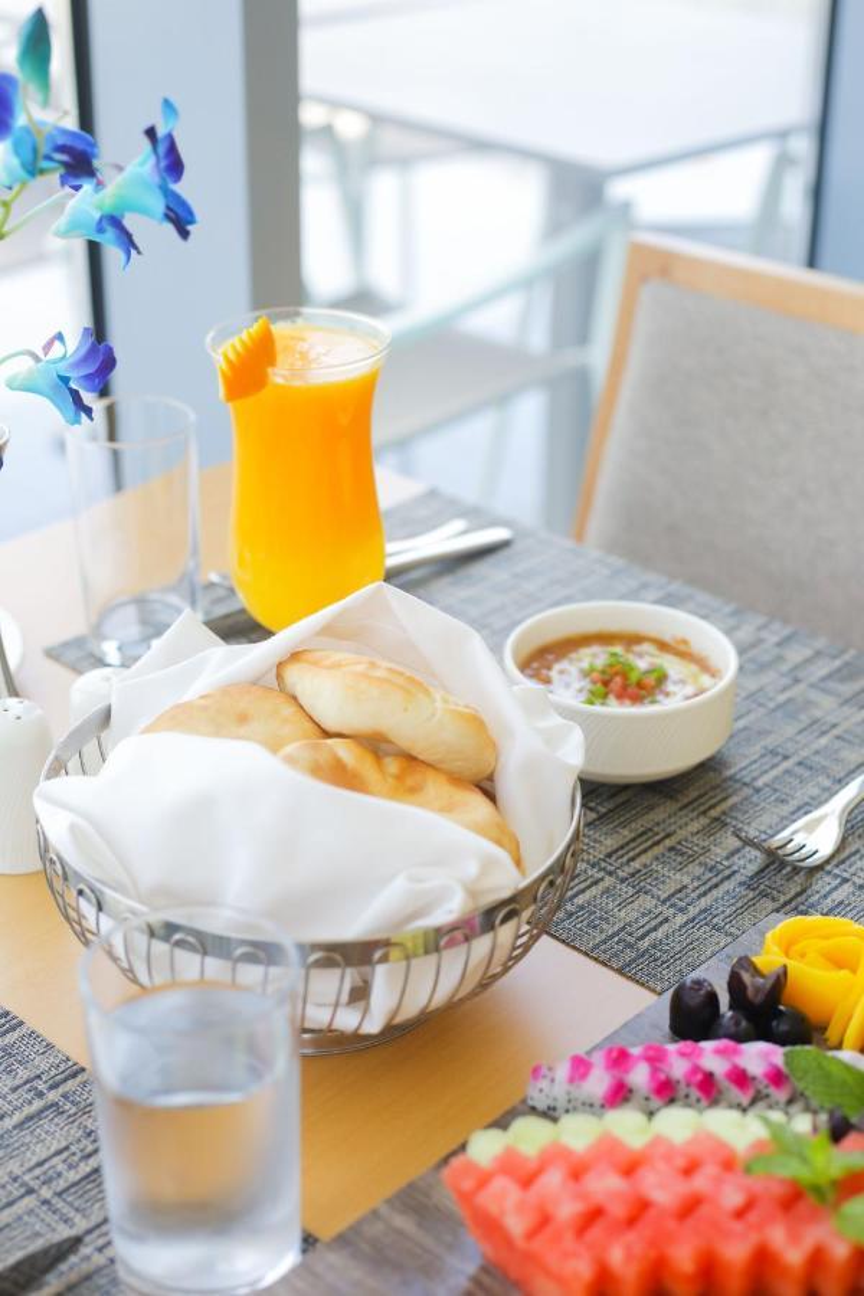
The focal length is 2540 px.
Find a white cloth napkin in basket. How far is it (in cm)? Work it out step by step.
Position in the image: (303, 818)
Edges: (39, 805), (575, 775)
Size in the image = sqrt((575 - 39)**2 + (805 - 775)**2) = 537 px
Actual size ~ 21.5 cm
Depth = focal length * actual size / size in the image = 2540 * 21.5 / 537 = 101.7 cm
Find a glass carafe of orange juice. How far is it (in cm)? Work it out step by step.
Position in the image: (300, 457)
Edges: (300, 310), (303, 615)
Size in the image = sqrt((303 - 300)**2 + (615 - 310)**2) = 305 px
Actual size ~ 16.4 cm
Depth = focal length * actual size / size in the image = 2540 * 16.4 / 305 = 136.6 cm
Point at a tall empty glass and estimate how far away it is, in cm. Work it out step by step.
Position in the image: (136, 520)
Edges: (133, 661), (138, 396)
Size in the image = sqrt((138 - 133)**2 + (661 - 396)**2) = 265 px
Actual size ~ 14.8 cm
Depth = focal length * actual size / size in the image = 2540 * 14.8 / 265 = 141.9 cm
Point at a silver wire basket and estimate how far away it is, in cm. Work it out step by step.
Position in the image: (336, 969)
Edges: (42, 866), (509, 969)
Size in the image = sqrt((509 - 42)**2 + (969 - 866)**2) = 478 px
Actual size ~ 19.3 cm
Depth = focal length * actual size / size in the image = 2540 * 19.3 / 478 = 102.6 cm
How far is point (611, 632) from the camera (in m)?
1.371
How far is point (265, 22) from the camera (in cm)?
187.0
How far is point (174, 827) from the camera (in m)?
1.013
